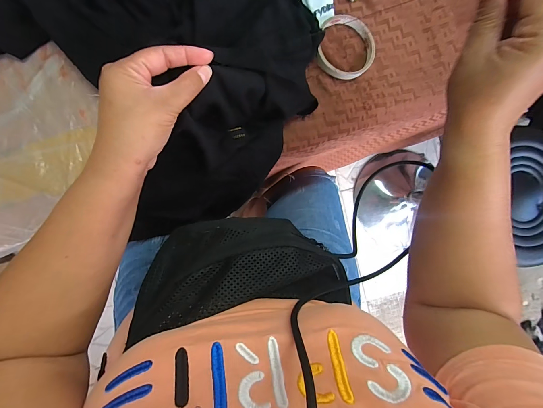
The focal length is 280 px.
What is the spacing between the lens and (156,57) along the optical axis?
21.5 cm

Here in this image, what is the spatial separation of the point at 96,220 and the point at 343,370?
201mm

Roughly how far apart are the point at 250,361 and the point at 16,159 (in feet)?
1.182

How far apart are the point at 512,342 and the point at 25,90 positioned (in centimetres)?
56.9

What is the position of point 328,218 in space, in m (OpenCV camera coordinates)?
(0.106, 0.025, 0.551)

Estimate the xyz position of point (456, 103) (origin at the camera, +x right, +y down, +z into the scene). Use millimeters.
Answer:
(155, -85, 245)

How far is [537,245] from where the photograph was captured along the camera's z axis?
70.7 centimetres

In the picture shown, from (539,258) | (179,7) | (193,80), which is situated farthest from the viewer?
(539,258)

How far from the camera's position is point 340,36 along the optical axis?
0.387 metres

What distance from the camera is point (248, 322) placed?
0.237 metres

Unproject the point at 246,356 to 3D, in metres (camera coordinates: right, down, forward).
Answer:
(-0.018, 0.103, 0.200)

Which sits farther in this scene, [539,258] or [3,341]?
[539,258]

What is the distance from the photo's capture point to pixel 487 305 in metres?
0.271

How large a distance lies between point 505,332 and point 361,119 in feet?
0.894

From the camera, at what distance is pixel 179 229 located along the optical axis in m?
0.351

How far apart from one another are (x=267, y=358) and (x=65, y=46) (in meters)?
0.398

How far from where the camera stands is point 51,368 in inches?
8.39

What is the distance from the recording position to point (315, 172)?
2.019 feet

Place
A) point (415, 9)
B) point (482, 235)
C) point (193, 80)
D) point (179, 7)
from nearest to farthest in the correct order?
point (193, 80) → point (482, 235) → point (179, 7) → point (415, 9)

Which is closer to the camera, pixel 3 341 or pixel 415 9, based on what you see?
pixel 3 341

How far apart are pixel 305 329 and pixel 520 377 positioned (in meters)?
0.145

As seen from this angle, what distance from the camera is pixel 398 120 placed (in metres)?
0.425

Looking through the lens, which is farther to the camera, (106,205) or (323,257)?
(323,257)
